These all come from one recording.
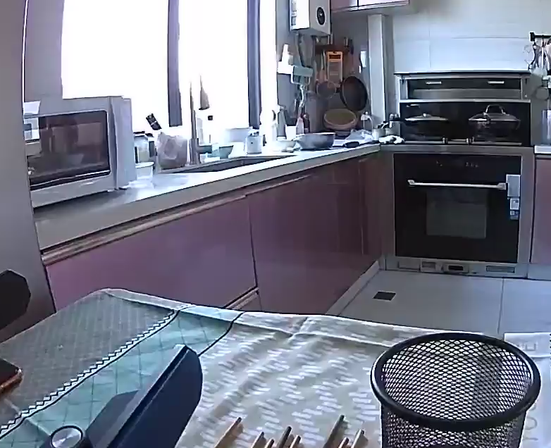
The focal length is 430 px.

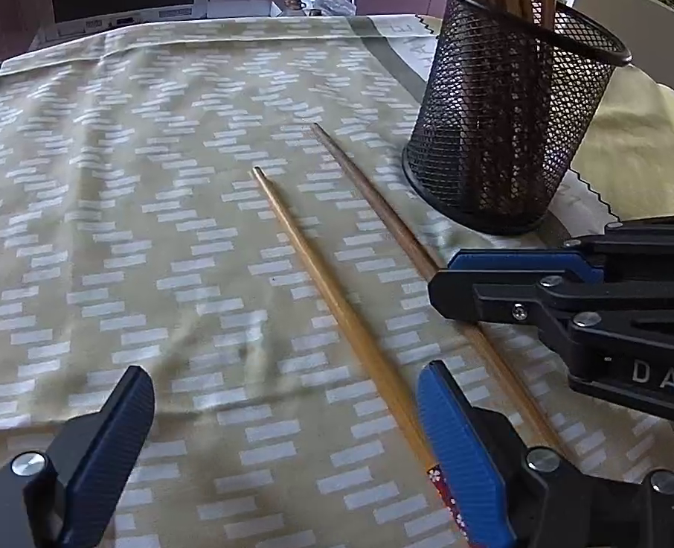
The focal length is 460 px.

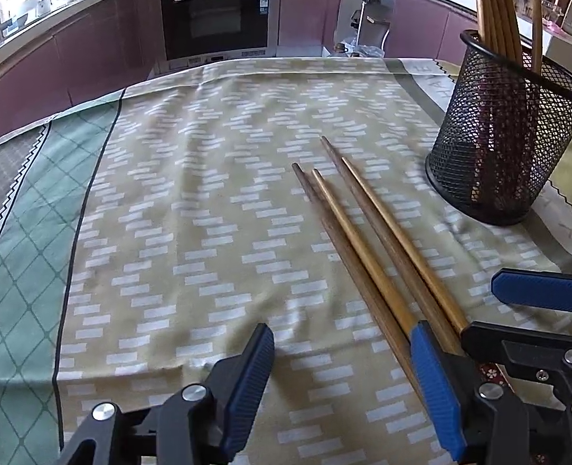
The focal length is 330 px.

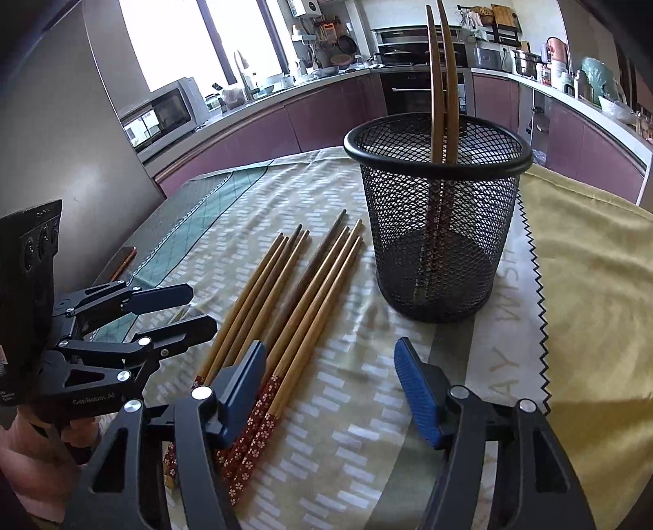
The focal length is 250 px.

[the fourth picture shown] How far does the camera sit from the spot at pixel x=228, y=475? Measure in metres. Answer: The spot at pixel x=228, y=475 sits about 0.10 m away.
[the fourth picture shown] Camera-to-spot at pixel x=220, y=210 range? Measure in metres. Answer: Roughly 0.32 m from the viewpoint.
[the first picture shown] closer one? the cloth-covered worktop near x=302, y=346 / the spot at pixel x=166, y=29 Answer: That would be the cloth-covered worktop near x=302, y=346.
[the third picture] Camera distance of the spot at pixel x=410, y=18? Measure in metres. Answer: 1.03 m or so.
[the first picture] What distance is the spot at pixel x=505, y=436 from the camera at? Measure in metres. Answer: The depth is 0.17 m.
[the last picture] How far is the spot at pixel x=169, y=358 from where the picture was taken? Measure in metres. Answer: About 0.17 m.
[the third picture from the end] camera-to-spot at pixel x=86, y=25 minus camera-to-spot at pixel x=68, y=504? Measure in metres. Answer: 1.83 m more distance.
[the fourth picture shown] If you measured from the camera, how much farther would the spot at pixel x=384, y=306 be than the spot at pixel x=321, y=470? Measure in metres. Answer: Around 0.06 m, I think.
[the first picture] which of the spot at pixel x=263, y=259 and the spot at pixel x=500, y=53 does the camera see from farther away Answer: That would be the spot at pixel x=500, y=53.
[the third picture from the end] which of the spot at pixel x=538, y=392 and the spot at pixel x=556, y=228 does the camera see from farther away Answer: That's the spot at pixel x=556, y=228.
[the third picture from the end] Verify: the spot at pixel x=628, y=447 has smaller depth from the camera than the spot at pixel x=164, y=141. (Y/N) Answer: Y.
